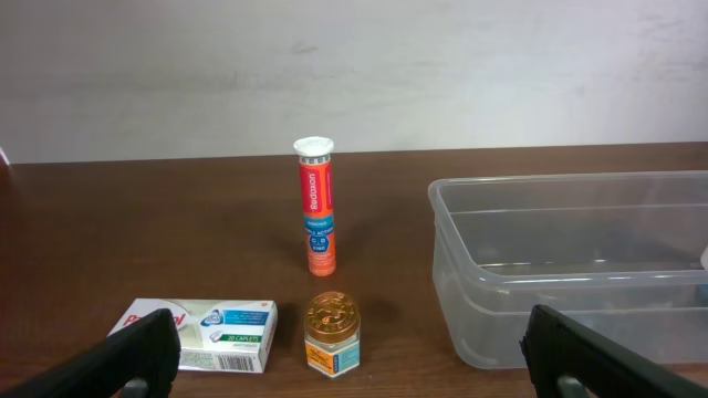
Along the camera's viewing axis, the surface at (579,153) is 61.0 centimeters out.
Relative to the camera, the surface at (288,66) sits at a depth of 55.3 centimeters.
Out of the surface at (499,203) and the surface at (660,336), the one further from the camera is the surface at (499,203).
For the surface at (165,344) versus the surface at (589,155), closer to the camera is the surface at (165,344).
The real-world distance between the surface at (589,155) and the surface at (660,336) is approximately 44.5 centimeters.
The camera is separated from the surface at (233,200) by 48.8 centimeters.
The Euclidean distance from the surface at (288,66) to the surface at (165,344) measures 52.6 centimeters.
